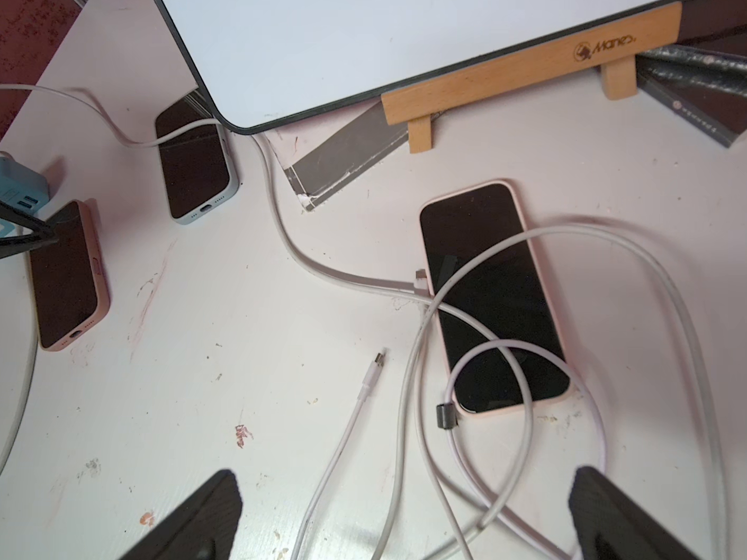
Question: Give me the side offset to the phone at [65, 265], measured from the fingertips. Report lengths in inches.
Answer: 13.6 inches left

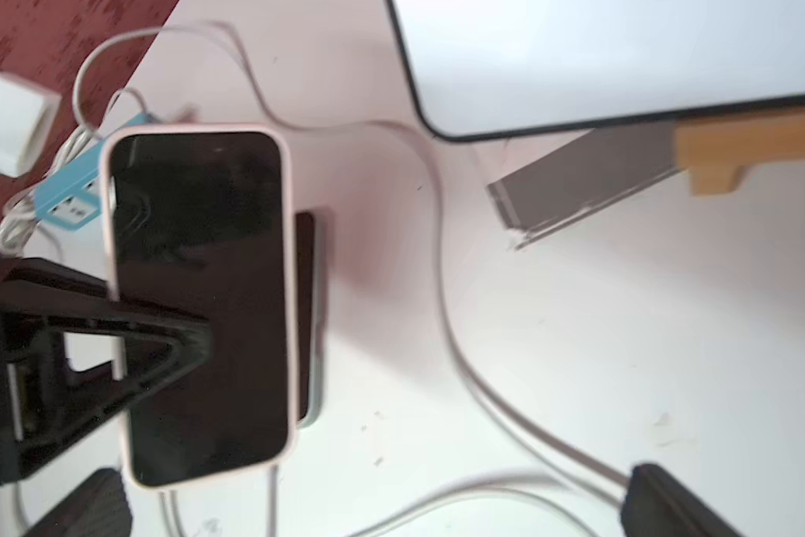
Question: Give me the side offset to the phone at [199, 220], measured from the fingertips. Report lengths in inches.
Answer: 2.8 inches left

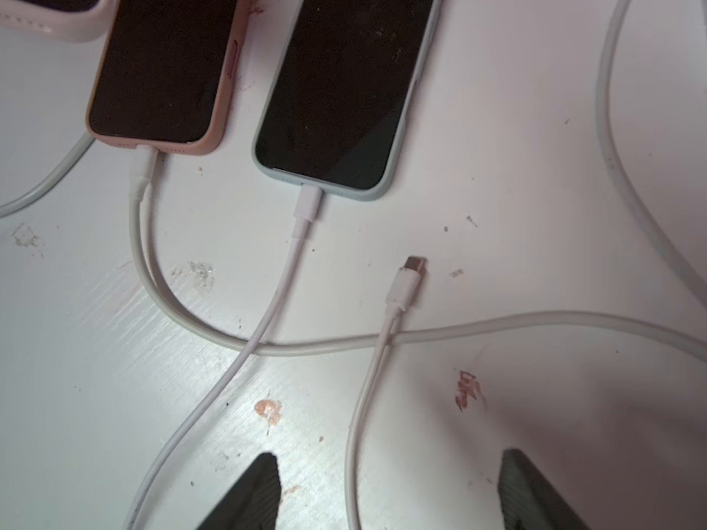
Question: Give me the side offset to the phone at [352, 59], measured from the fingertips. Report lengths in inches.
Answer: 0.7 inches left

